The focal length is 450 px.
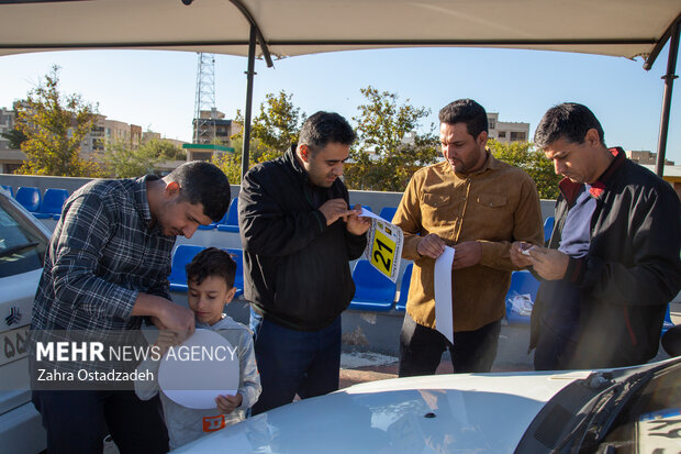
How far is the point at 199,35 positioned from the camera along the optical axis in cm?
446

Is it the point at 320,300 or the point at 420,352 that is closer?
the point at 320,300

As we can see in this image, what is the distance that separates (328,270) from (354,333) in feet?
8.86

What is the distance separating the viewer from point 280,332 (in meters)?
2.22

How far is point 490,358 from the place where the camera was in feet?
8.62

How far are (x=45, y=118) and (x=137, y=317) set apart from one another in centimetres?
2188

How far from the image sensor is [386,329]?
4.75m

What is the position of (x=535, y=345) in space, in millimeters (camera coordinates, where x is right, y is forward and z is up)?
(1088, 2531, -662)

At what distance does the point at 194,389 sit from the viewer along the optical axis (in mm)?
1919

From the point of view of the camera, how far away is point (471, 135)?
2.47 metres

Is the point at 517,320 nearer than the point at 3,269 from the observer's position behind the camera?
No

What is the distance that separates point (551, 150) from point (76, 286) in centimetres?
210

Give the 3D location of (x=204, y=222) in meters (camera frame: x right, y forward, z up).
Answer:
(-0.55, 1.84, 0.02)

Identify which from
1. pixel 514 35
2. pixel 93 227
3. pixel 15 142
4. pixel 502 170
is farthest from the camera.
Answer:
pixel 15 142

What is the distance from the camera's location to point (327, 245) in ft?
7.62

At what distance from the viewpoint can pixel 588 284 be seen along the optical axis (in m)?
2.05

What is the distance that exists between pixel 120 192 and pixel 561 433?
1.74 m

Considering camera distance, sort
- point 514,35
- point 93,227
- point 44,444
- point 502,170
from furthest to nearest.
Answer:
1. point 514,35
2. point 502,170
3. point 44,444
4. point 93,227

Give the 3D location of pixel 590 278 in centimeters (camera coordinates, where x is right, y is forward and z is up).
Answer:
(113, 204, -23)

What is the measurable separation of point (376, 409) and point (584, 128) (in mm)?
1572

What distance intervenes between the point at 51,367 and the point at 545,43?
4401 mm

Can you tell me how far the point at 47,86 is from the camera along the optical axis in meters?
19.8

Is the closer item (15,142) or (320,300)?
(320,300)
